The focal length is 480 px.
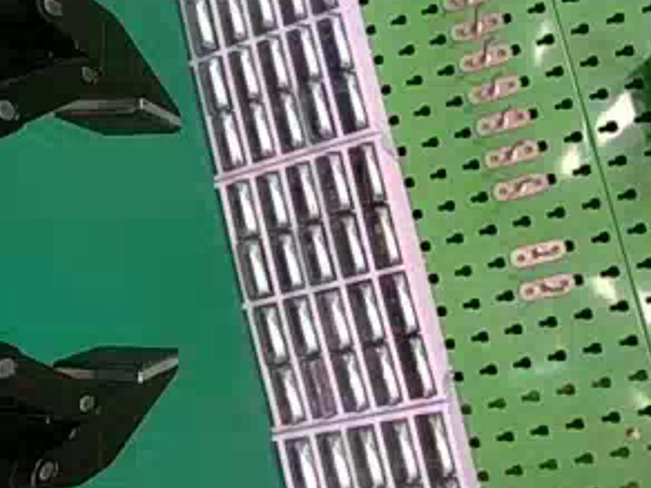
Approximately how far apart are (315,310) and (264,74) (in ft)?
1.003

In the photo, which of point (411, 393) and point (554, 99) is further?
point (554, 99)

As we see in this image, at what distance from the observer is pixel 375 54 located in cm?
73.5

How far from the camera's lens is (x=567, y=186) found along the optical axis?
0.646m

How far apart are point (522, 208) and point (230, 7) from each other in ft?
1.574

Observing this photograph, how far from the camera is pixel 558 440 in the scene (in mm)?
647

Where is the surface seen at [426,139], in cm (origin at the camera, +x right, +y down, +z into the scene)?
(15.3, -15.7, 70.9)

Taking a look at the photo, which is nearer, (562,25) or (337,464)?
(337,464)

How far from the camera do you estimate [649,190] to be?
61.1 cm

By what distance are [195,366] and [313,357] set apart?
146 mm

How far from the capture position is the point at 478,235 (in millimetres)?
684

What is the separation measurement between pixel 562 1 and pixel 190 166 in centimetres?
56.5

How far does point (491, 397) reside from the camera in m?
0.677

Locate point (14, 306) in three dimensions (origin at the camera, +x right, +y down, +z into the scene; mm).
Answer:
(-210, 43, 355)

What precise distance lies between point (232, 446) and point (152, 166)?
12.32 inches

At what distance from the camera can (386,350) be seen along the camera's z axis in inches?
22.47

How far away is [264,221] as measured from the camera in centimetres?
61.9

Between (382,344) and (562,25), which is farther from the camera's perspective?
(562,25)

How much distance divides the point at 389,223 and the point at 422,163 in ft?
0.606

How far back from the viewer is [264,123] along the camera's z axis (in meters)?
0.622

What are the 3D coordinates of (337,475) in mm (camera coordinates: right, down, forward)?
(16, 278, 580)
